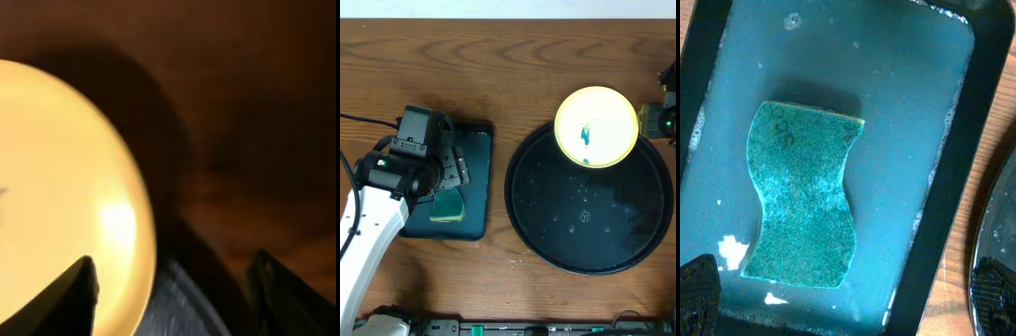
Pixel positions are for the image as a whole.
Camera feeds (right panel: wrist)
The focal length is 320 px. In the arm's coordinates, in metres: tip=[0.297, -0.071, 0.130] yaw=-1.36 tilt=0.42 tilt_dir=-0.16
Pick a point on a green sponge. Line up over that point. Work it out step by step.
Green sponge: at (805, 194)
Where the gripper would land: (817, 202)
Error right in the image ≈ -0.008 m
Error up in the image ≈ 0.005 m
Image right, in the arm's axes = (cos(yaw), sin(yaw)) = (cos(-1.36), sin(-1.36)) = (0.209, -0.978)
Image up, in the arm's axes = (-sin(yaw), cos(yaw)) = (0.978, 0.209)
Move = error right * image right + error up * image up = -0.008 * (0.209, -0.978) + 0.005 * (0.978, 0.209) = (0.003, 0.009) m
Goal = tip + move = (0.297, -0.071) + (0.003, 0.009) = (0.300, -0.062) m
Length of the move = sqrt(0.003^2 + 0.009^2) = 0.009 m
Lined up before the move (within 0.02 m)? 0.009 < 0.02, so yes
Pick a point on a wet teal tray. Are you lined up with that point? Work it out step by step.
Wet teal tray: at (976, 131)
Where the gripper would land: (817, 202)
Error right in the image ≈ 0.110 m
Error up in the image ≈ 0.047 m
Image right, in the arm's axes = (cos(yaw), sin(yaw)) = (cos(-1.36), sin(-1.36)) = (0.209, -0.978)
Image up, in the arm's axes = (-sin(yaw), cos(yaw)) = (0.978, 0.209)
Move = error right * image right + error up * image up = 0.110 * (0.209, -0.978) + 0.047 * (0.978, 0.209) = (0.069, -0.098) m
Goal = tip + move = (0.297, -0.071) + (0.069, -0.098) = (0.366, -0.169) m
Length of the move = sqrt(0.069^2 + (-0.098)^2) = 0.120 m
Lined up (within 0.02 m)? 0.120 >= 0.02, so no
